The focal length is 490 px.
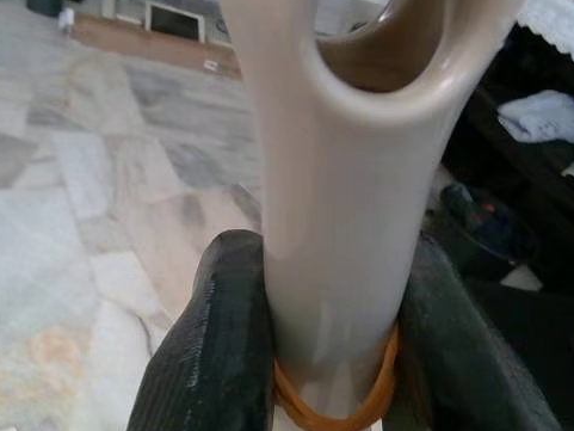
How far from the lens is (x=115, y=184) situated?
4.099ft

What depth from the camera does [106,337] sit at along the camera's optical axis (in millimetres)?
932

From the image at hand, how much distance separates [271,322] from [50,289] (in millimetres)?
1015

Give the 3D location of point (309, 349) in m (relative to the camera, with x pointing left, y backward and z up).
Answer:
(-0.003, -0.070, -0.019)

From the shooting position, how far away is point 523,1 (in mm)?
62

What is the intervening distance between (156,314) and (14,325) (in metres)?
0.260

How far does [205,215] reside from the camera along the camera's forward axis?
1.289 meters

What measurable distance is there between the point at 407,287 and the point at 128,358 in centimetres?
93.6

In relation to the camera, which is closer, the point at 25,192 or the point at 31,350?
the point at 31,350

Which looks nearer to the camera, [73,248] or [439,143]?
[439,143]

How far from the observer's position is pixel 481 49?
6.1 centimetres

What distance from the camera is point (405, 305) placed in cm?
7.1

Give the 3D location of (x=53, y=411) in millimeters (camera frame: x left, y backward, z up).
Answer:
(390, -803, -327)

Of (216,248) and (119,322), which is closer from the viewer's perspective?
(216,248)

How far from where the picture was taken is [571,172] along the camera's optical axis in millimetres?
1176

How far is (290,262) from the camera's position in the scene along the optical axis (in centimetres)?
6.4
